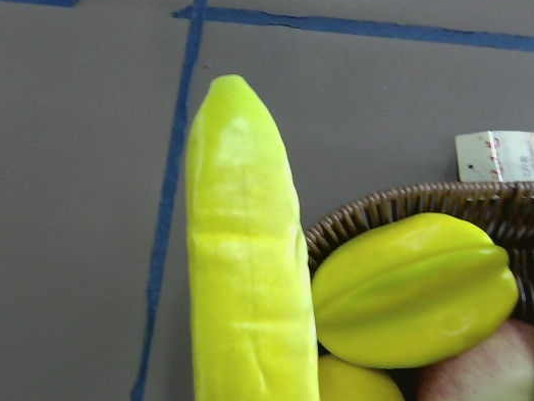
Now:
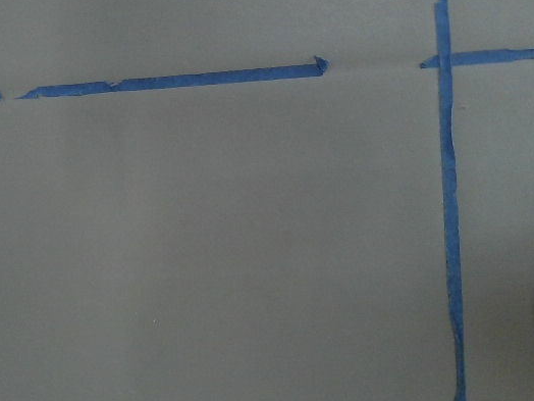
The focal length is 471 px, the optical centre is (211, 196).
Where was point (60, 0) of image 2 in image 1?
out of view
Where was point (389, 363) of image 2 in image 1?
[107, 350]
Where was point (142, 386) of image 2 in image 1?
out of view
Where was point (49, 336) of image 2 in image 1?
out of view
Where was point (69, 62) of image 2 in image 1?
out of view
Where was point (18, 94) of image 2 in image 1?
out of view
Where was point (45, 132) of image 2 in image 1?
out of view
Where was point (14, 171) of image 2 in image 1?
out of view
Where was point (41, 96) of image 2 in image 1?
out of view
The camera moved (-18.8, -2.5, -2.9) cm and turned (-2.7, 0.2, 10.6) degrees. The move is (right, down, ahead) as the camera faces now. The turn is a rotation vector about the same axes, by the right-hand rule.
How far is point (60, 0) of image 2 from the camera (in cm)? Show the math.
In image 1: out of view, so can't triangulate
Estimated depth ≈ 41.1 cm
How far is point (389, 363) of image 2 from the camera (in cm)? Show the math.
In image 1: (107, 350)
Lens distortion: small
Corrected for the turn = (107, 350) rotated by (2.7, -0.2, -10.6) degrees = (135, 342)
Disparity in x = 135 - 389 = -254 px
Pixels from centre = 135 - 211 = -76 px
Depth = (focal length * move right - pixels from centre * move ahead) / disparity = (471 * (-18.8) - (-76) * (-2.9)) / (-254) = (-8854.8 - 220.4) / (-254) = -9075.2 / (-254) = 35.7 cm
